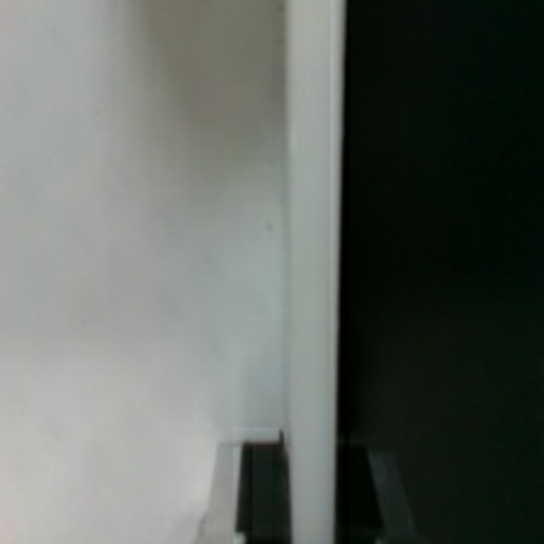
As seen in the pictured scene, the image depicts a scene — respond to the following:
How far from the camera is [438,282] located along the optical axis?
8.6 centimetres

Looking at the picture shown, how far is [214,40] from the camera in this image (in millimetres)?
88

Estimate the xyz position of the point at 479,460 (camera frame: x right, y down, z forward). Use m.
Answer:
(0.050, 0.027, 0.094)

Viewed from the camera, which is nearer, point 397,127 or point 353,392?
point 397,127

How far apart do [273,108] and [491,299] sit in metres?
0.055

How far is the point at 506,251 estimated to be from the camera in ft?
0.277

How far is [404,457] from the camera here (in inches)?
3.72

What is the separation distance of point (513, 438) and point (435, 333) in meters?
0.026

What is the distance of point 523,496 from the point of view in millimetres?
96

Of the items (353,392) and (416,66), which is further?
(353,392)

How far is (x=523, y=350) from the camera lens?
89 mm

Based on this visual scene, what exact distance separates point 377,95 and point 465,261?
0.029 m

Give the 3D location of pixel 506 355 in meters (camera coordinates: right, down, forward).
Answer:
(0.053, 0.011, 0.089)

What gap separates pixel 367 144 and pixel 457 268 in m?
0.026

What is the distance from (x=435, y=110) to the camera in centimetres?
7.9

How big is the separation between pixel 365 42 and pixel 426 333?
0.129ft

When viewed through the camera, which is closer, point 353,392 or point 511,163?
point 511,163

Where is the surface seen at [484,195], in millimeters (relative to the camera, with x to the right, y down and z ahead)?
(44, -9, 82)

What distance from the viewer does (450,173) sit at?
81 millimetres

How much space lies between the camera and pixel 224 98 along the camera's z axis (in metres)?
0.091
